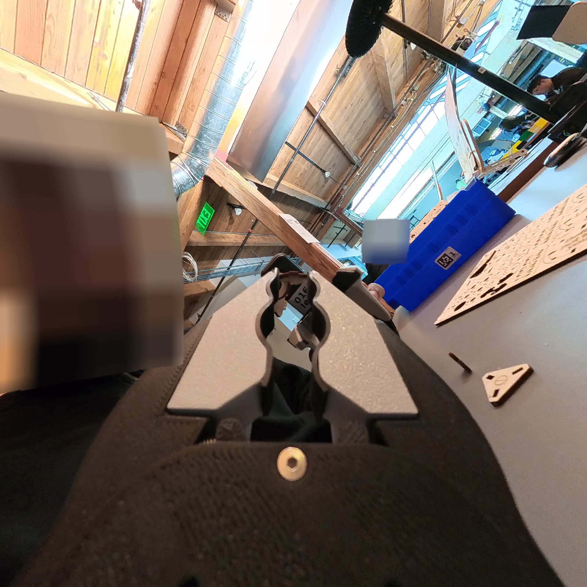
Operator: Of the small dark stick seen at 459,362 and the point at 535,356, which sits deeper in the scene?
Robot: The small dark stick seen at 459,362.
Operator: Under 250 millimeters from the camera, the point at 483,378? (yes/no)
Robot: Yes.
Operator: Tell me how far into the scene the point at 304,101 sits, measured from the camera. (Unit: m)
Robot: 2.360 meters.
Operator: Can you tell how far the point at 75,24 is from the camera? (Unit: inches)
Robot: 66.2 inches.
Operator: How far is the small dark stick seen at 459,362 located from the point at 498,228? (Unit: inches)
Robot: 16.8 inches.
